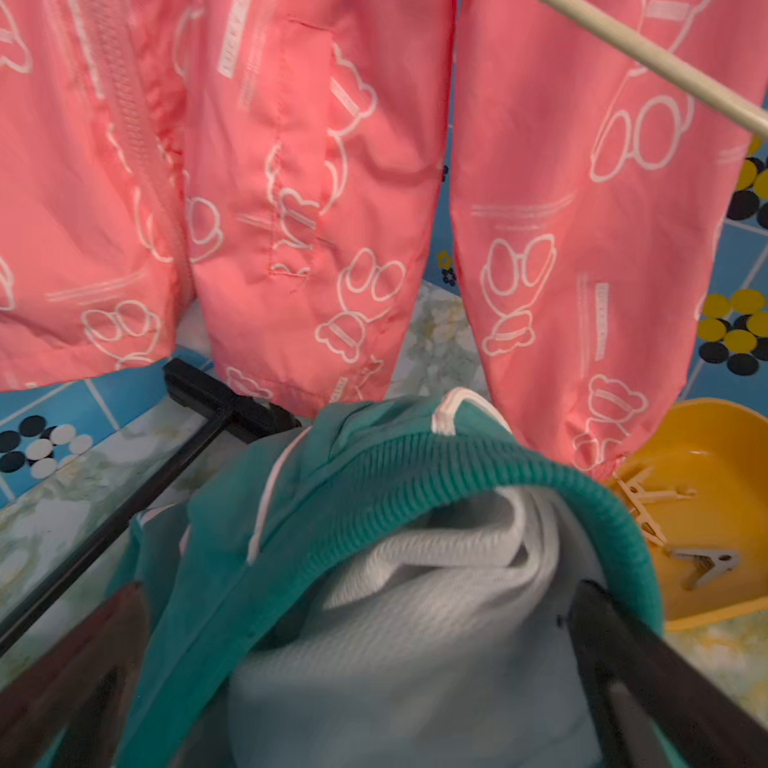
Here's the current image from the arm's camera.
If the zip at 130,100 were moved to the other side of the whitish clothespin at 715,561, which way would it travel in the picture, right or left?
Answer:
right
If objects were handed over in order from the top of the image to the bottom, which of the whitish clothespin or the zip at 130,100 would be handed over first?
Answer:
the zip
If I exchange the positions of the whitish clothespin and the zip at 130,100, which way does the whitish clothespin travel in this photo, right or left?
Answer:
left
